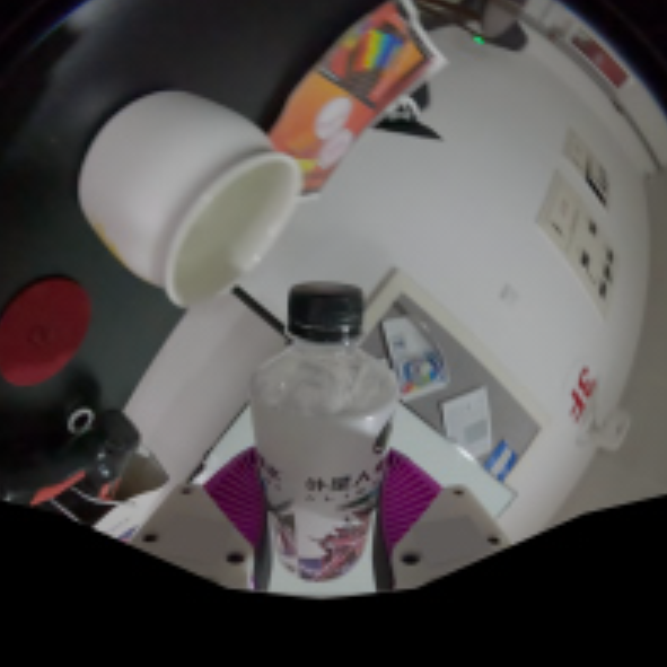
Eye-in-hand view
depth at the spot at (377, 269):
107.6 cm
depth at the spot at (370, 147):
107.3 cm
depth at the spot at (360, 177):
107.1 cm
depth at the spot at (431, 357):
106.5 cm
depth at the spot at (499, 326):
110.4 cm
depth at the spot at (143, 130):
7.5 cm
